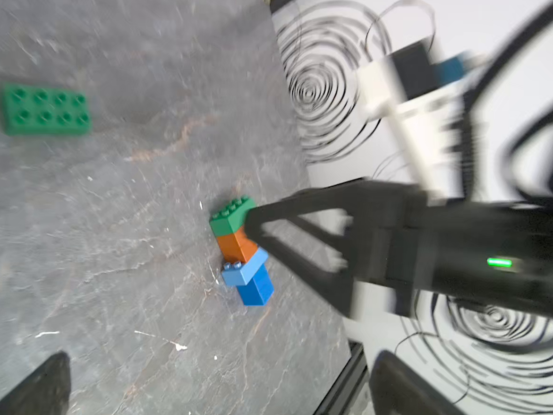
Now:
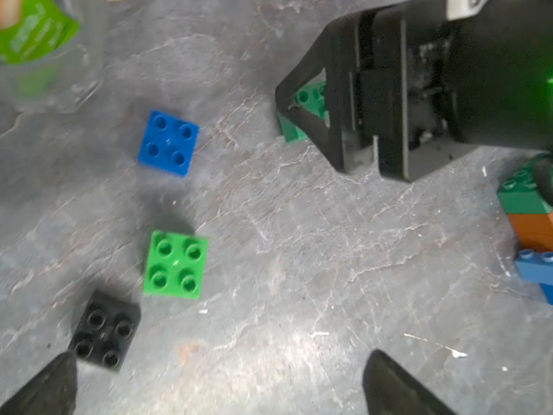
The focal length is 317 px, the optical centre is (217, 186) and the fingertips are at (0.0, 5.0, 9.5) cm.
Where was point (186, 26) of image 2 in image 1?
out of view
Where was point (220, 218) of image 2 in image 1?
out of view
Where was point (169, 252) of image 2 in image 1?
out of view
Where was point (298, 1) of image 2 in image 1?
[57, 43]
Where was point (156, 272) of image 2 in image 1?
out of view
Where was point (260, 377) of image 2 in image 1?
out of view
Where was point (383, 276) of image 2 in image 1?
[118, 278]
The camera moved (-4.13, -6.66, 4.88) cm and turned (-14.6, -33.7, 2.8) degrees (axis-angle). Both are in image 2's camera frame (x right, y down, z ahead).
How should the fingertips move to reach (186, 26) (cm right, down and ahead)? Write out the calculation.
In image 1: out of view, so can't triangulate
Depth by eye ≈ 22.1 cm
Right of the camera ≈ -2.2 cm
Down from the camera ≈ -10.4 cm
Offset = (right, down, depth) − fingertips = (-2.2, -10.4, 22.1) − (0.0, 5.0, 9.5) = (-2.2, -15.4, 12.6) cm
Is that point where the fingertips would close? no
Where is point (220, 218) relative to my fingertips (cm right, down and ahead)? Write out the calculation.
In image 1: out of view, so can't triangulate
Depth by eye ≈ 22.2 cm
Right of the camera = (x − centre x) × depth / focal length = (220 − 217) × 22.2 / 317 = 0.2 cm
Down from the camera = (y − centre y) × depth / focal length = (218 − 186) × 22.2 / 317 = 2.2 cm
Offset = (right, down, depth) − fingertips = (0.2, 2.2, 22.2) − (0.0, 5.0, 9.5) = (0.2, -2.8, 12.7) cm
Is that point where the fingertips would close? no
